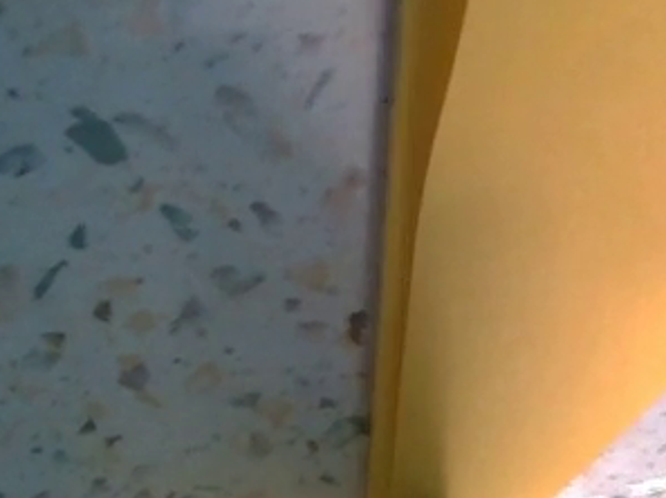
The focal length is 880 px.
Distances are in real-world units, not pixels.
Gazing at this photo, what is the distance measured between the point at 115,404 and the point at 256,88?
0.030 m

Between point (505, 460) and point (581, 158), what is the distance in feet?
0.116

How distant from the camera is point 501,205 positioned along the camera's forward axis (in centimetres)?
8.0

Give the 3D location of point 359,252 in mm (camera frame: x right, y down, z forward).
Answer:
(3, 0, 79)

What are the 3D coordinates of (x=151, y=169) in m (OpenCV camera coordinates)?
(-0.014, -0.006, 0.070)

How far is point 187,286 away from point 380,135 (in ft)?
0.068

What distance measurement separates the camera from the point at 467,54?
73 mm

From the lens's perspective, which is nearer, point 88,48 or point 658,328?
point 88,48

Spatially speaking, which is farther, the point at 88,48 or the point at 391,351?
the point at 391,351

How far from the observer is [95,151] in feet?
0.222

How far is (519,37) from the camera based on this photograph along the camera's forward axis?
2.89 inches

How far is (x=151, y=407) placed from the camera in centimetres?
7.9

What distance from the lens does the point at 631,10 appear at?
0.075 m

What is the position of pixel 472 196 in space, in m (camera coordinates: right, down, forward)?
(0.013, -0.005, 0.079)

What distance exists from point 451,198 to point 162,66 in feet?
0.091

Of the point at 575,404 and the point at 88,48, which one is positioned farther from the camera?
the point at 575,404

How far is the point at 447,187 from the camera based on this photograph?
7.8 centimetres

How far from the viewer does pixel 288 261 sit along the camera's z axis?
7.7cm

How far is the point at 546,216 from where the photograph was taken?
0.082m

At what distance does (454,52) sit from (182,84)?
22 millimetres
